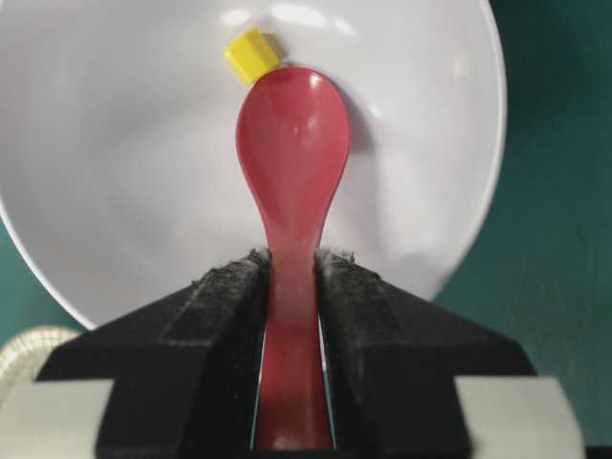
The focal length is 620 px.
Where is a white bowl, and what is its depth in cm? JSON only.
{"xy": [126, 200], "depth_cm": 22.6}
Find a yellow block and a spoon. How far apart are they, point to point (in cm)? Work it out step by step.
Yellow block: at (250, 53), depth: about 21.6 cm
Spoon: at (292, 133), depth: about 19.8 cm
Difference across the image: about 3.4 cm
Depth difference = 21.6 - 19.8 = 1.8 cm
Distance = sqrt(difference across the image^2 + depth difference^2) = sqrt(3.4^2 + 1.8^2) = 3.8 cm
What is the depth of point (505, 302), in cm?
24.3
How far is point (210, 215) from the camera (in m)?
0.237
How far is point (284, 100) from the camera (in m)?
0.207
